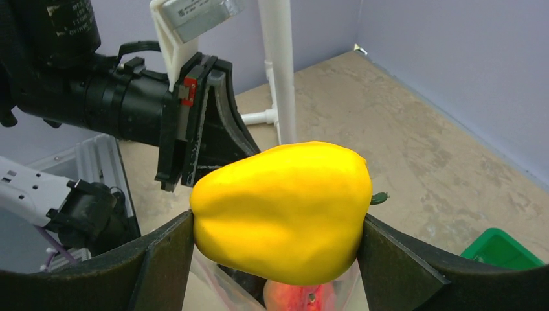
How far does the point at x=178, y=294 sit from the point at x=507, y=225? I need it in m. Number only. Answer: 0.588
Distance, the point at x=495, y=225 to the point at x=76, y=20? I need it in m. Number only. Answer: 0.632
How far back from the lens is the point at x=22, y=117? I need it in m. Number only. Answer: 0.584
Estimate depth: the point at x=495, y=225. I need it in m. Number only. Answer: 0.492
